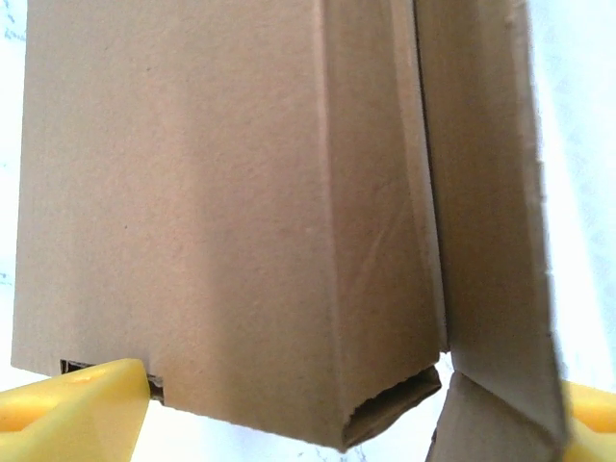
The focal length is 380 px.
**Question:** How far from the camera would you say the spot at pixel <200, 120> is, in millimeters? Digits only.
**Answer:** 90

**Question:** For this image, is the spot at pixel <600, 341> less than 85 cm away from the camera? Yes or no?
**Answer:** Yes

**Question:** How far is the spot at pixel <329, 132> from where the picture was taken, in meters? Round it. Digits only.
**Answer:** 0.07

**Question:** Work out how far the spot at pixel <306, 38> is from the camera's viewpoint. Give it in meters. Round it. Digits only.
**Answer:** 0.07

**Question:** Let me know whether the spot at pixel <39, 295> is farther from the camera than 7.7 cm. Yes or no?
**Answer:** Yes

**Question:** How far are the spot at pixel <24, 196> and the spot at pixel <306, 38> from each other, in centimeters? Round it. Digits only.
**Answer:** 12

